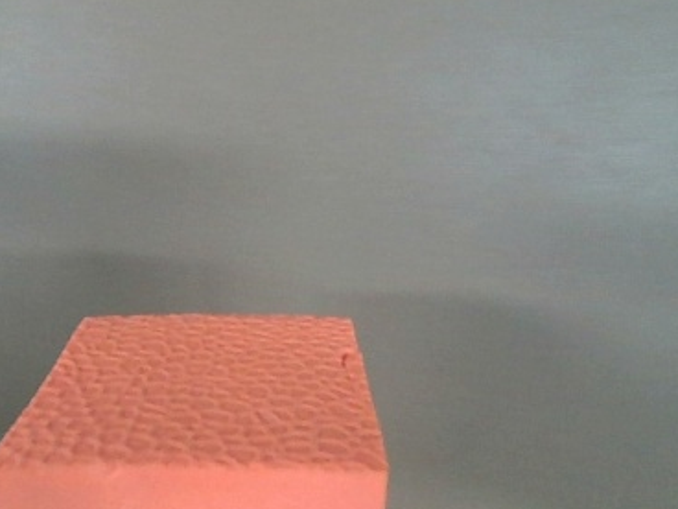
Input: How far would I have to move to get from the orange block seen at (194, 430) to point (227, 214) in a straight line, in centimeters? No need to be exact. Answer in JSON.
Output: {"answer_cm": 17}
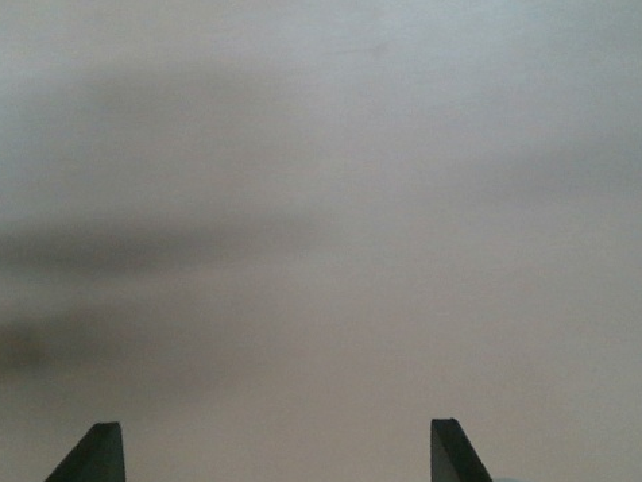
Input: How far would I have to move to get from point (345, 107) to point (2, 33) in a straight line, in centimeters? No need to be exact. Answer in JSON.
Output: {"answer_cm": 24}
